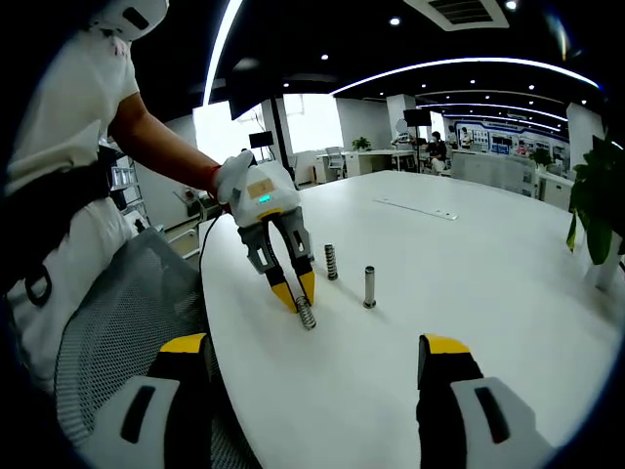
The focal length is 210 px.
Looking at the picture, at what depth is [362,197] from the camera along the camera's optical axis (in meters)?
0.734

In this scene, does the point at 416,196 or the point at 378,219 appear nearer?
the point at 378,219

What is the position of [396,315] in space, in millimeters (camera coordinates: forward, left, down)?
(232, -101, 91)

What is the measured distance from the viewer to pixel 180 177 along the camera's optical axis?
0.263 m

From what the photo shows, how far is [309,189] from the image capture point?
101.2 centimetres

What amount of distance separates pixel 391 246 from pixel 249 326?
29.2 cm

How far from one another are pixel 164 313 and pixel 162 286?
0.197 feet

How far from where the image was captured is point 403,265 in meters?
0.324

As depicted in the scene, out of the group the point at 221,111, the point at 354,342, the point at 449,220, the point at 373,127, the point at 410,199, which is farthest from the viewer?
the point at 373,127

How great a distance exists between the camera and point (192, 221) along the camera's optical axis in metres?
3.957

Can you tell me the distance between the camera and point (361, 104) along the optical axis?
16.941ft

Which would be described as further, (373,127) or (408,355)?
(373,127)

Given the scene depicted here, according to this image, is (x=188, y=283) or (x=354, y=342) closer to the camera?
(x=354, y=342)

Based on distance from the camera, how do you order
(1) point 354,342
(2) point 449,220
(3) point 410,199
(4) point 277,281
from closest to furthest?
(1) point 354,342 < (4) point 277,281 < (2) point 449,220 < (3) point 410,199

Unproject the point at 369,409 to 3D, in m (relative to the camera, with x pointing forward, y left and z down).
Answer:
(0.133, -0.047, 0.148)

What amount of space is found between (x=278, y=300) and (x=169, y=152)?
290 millimetres

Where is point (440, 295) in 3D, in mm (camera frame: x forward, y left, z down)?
(243, -174, 74)

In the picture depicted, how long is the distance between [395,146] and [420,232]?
4508 millimetres

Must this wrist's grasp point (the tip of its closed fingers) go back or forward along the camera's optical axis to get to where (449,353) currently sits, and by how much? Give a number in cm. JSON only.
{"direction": "back", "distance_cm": 5.0}

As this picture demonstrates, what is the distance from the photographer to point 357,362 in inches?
7.29

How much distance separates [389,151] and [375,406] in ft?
13.402

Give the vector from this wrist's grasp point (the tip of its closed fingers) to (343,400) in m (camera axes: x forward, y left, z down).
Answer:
(0.022, -0.021, 0.083)

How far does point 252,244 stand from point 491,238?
1.565ft

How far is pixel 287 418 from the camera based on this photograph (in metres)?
0.135

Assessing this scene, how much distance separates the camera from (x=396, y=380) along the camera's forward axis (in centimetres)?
15.4

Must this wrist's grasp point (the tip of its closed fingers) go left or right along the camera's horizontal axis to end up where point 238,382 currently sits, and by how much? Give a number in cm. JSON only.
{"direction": "left", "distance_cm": 8.7}

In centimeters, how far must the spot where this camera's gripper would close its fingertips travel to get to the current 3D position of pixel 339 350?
9.9
